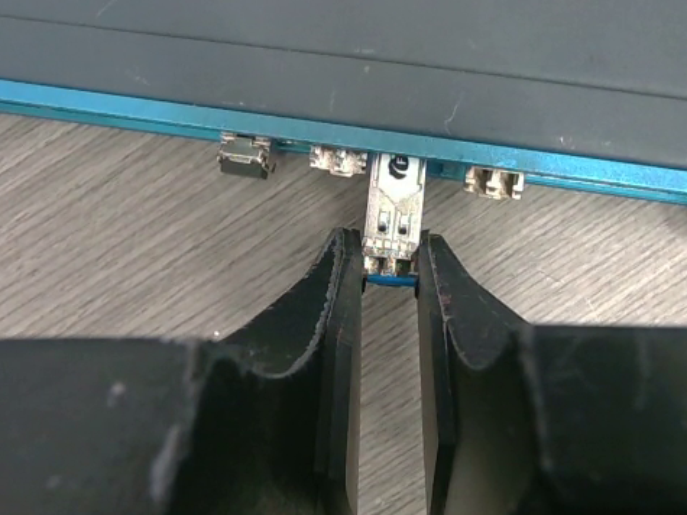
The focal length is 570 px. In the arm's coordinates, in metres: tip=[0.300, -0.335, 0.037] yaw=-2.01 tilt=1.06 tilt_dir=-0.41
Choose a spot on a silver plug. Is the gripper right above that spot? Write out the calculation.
Silver plug: at (392, 210)
Spot straight below the gripper: (390, 249)
Error right in the image ≈ 0.002 m
Error up in the image ≈ 0.008 m
Image right, in the arm's axes = (cos(yaw), sin(yaw)) = (cos(-2.01), sin(-2.01)) = (-0.425, -0.905)
Image up, in the arm's axes = (-sin(yaw), cos(yaw)) = (0.905, -0.425)
Move = error right · image right + error up · image up = 0.002 · (-0.425, -0.905) + 0.008 · (0.905, -0.425) = (0.006, -0.005) m
Goal = tip + move = (0.300, -0.335) + (0.006, -0.005) = (0.306, -0.340) m
Distance to move = √(0.006² + (-0.005)²) = 0.008 m
Lined up (within 0.02 m)? 0.008 < 0.02, so yes
